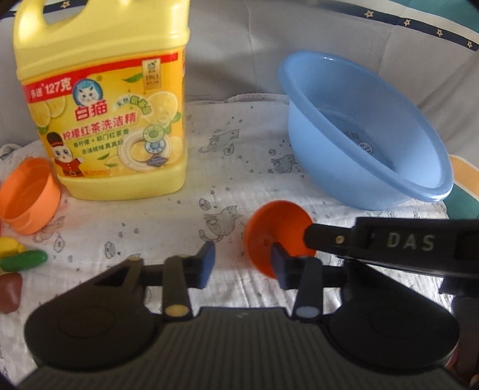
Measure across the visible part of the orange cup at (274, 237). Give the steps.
Actual size: about 5.6 cm
Edges: (246, 253), (310, 218)
Size in pixels = sqrt((310 - 246)^2 + (253 - 218)^2) = 73 px
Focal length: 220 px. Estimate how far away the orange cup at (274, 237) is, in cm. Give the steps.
Depth = focal length * actual size / size in pixels = 220 * 5.6 / 73 = 16.9 cm
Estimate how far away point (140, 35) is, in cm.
10.3
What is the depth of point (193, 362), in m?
0.041
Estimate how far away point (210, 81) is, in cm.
28.4
